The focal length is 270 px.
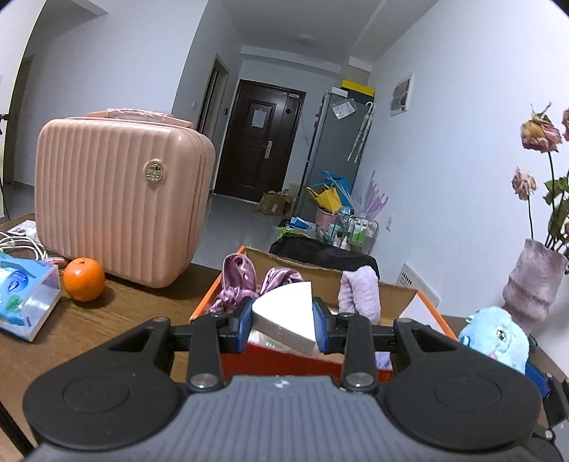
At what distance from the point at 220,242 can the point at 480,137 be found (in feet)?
7.853

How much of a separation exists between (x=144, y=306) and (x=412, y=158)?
176.0 centimetres

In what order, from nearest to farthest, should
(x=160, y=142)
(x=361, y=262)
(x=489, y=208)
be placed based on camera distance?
(x=160, y=142) < (x=489, y=208) < (x=361, y=262)

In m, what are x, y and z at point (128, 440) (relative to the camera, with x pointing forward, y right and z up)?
(0.033, -0.030, -0.039)

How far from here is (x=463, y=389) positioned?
46 millimetres

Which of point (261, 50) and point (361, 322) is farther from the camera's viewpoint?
point (261, 50)

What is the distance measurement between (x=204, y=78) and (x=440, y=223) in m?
3.007

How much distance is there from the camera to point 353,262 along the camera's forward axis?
44.81 inches

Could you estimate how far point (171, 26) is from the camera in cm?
191.7

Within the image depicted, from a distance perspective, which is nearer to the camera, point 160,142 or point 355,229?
point 160,142

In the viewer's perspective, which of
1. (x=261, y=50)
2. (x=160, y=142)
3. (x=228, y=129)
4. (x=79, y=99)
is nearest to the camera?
(x=160, y=142)

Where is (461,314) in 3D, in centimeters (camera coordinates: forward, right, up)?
(84.9, 70.5, -30.2)

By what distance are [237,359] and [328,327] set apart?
0.167 meters

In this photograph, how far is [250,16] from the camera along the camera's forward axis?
2.578 m

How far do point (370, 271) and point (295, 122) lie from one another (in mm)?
4456

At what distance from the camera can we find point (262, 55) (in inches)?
146.05

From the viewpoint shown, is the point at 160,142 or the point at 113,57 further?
the point at 113,57

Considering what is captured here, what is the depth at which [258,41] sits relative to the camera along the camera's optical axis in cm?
338.5

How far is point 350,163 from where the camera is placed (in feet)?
9.335

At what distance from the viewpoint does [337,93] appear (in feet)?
8.522

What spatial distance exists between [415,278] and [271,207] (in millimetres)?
3109

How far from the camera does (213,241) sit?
8.784 feet

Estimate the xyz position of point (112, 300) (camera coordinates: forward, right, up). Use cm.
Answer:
(31.5, -24.2, -8.9)
